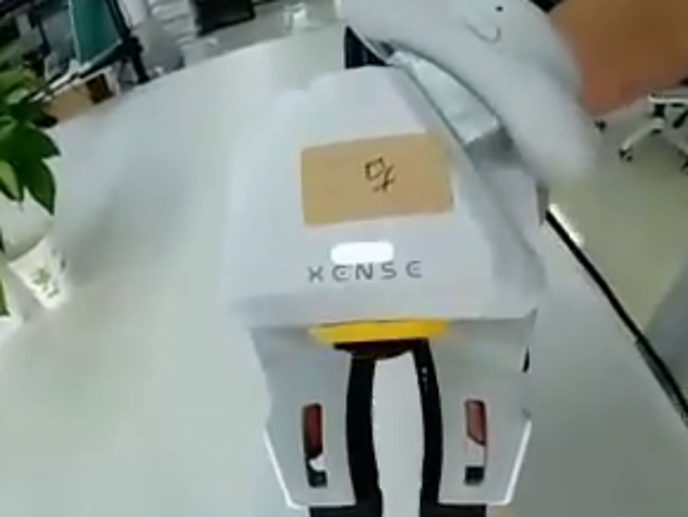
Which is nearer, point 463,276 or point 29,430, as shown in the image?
point 463,276

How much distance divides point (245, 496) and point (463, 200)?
0.263 m

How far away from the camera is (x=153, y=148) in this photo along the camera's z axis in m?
0.863

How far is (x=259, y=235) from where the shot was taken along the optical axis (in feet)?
0.295

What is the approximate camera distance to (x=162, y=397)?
36.3cm

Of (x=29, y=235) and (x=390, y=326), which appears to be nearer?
(x=390, y=326)

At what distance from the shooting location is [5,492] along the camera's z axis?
31.7cm

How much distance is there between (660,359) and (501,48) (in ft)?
1.011

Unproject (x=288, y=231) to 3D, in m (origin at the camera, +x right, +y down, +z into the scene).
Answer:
(-0.010, -0.005, 0.088)

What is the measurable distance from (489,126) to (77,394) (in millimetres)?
420

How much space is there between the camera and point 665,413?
0.260 meters

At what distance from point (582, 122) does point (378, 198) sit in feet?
0.134

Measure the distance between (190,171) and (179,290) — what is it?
29.5cm

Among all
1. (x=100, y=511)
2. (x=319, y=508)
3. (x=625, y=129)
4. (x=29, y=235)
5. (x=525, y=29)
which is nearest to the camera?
(x=525, y=29)

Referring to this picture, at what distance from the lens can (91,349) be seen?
434mm

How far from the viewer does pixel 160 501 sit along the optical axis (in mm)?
287

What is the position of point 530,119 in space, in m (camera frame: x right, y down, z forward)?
(0.032, -0.026, 0.084)

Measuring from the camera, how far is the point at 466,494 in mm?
140

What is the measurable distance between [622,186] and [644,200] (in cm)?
12.3

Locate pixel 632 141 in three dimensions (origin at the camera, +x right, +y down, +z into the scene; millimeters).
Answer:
(1255, -597, 1952)

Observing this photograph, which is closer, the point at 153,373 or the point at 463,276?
the point at 463,276

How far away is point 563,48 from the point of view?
83mm

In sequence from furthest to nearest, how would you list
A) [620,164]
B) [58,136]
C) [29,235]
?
[620,164]
[58,136]
[29,235]
